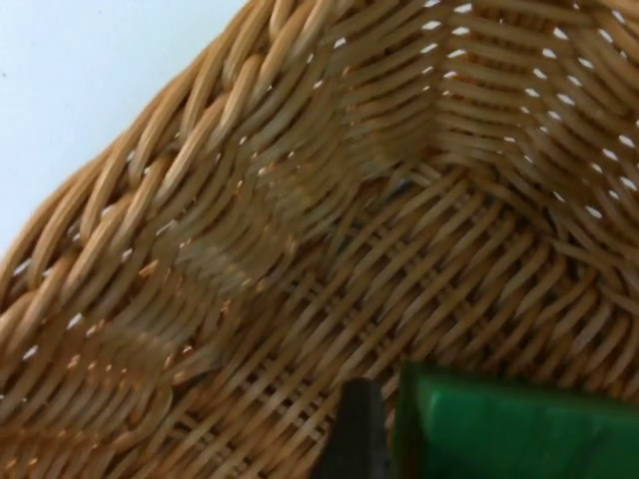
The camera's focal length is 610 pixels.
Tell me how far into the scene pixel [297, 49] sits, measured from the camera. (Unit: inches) 4.2 inches.
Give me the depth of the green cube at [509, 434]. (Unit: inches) 4.3 inches.
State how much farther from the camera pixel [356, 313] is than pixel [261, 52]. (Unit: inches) 1.9 inches.
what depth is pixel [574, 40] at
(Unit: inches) 4.6 inches.
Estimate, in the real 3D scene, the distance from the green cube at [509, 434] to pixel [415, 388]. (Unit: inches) 1.0 inches.
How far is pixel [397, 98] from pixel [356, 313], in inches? 2.1 inches.
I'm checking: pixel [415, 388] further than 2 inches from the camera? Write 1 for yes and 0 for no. 1
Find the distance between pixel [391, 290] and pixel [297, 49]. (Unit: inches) 2.8 inches.
